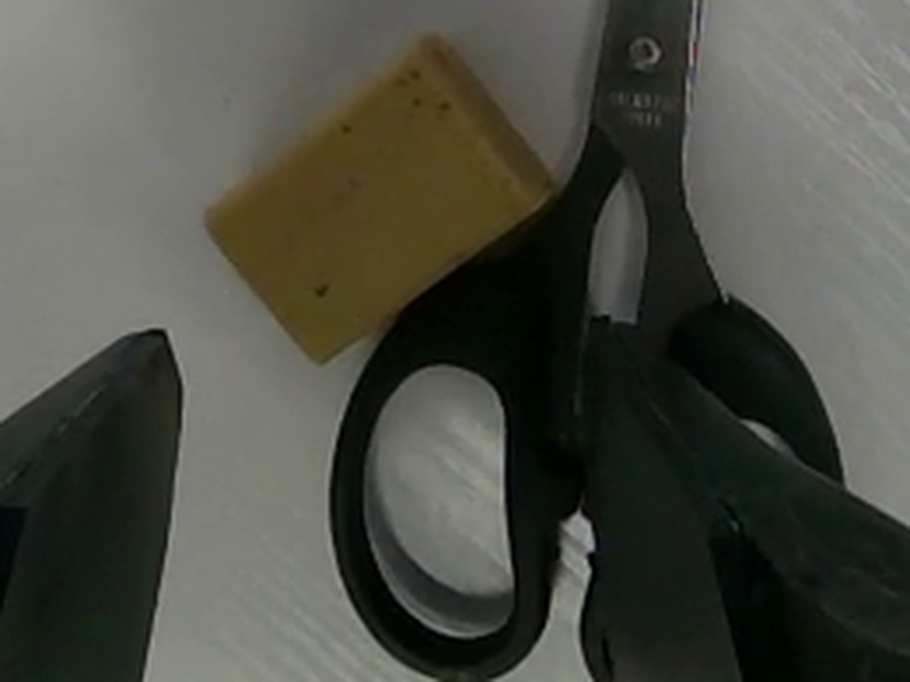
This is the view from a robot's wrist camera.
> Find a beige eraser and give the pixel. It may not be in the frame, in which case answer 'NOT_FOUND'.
<379, 201>
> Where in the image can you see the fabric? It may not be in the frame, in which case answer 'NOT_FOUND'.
NOT_FOUND
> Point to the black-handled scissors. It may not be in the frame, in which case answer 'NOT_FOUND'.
<547, 344>
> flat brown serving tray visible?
no
